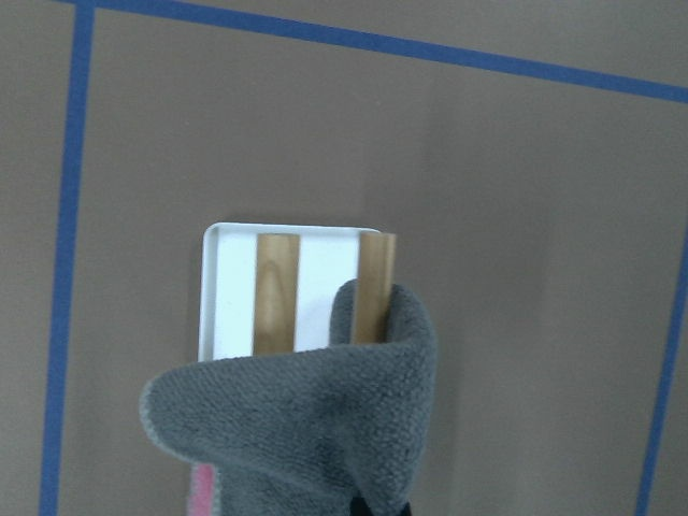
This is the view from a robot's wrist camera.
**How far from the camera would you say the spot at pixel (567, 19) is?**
315 millimetres

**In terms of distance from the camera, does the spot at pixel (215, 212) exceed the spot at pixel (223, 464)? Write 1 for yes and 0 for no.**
1

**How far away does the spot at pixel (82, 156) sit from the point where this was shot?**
275 millimetres

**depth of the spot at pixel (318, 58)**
291 millimetres

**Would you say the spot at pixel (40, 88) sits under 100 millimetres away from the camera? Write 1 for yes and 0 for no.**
0

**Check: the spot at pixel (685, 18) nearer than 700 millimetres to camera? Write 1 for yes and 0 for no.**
1

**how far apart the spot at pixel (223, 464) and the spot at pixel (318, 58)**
227 millimetres

